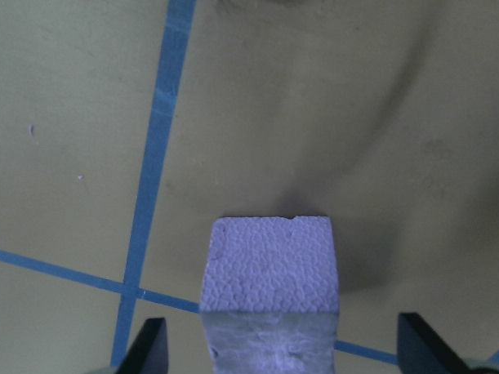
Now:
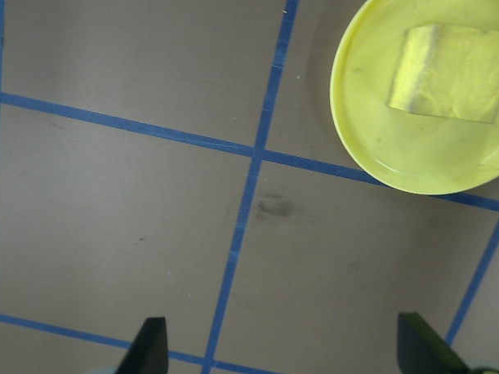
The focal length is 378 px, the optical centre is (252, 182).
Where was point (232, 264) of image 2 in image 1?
[160, 120]
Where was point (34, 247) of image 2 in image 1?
out of view
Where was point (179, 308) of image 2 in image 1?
[63, 199]
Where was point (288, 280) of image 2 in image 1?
[281, 165]
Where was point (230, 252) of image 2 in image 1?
[156, 94]
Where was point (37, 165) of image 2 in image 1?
out of view
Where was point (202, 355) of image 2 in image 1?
[120, 279]
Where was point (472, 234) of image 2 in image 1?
out of view
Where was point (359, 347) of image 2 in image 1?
[397, 294]
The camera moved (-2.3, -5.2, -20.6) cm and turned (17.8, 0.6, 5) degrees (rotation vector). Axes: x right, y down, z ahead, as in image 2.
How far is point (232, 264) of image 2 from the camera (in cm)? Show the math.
In image 1: (160, 120)
Lens distortion: small
Corrected for the turn = (160, 120) rotated by (-17.8, -0.6, -5) degrees = (156, 247)
Parallax in x = 156 − 232 = -76 px
Pixels from centre = 156 − 252 = -96 px
Depth = (focal length × move right − pixels from centre × move ahead) ÷ parallax = (378 × (-2.3) − (-96) × (-20.6)) ÷ (-76) = (-869.4 − 1977.6) ÷ (-76) = -2847 ÷ (-76) = 37.5 cm
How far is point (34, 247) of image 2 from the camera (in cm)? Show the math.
In image 1: out of view, so can't triangulate
Estimated depth ≈ 37.9 cm
